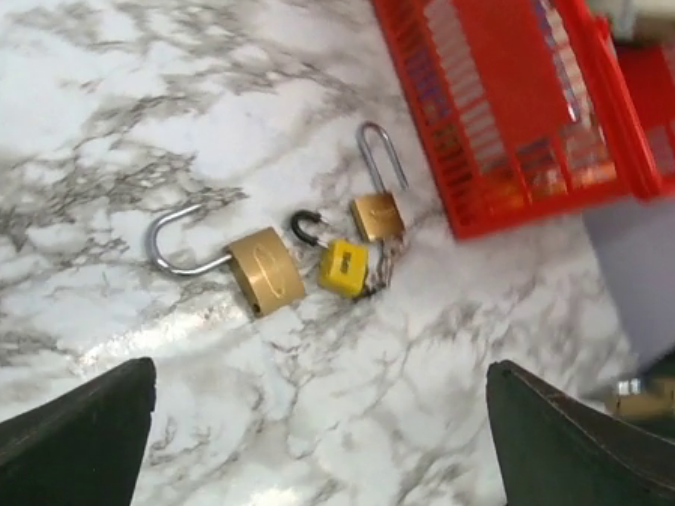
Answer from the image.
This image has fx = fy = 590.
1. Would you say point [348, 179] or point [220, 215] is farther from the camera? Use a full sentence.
Out of point [348, 179] and point [220, 215], the one further from the camera is point [348, 179].
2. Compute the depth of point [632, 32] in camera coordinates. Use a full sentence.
Point [632, 32] is at a depth of 65.9 cm.
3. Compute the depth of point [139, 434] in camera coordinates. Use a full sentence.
The range from the camera to point [139, 434] is 13.7 cm.
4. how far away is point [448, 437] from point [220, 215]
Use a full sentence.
Point [448, 437] lies at a distance from point [220, 215] of about 31.5 cm.
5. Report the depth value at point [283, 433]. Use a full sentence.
The distance between the lens and point [283, 433] is 47.7 cm.
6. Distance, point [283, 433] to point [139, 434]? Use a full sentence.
The distance of point [283, 433] from point [139, 434] is about 35.5 cm.
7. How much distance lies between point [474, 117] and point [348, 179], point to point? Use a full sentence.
The direct distance between point [474, 117] and point [348, 179] works out to 14.8 cm.
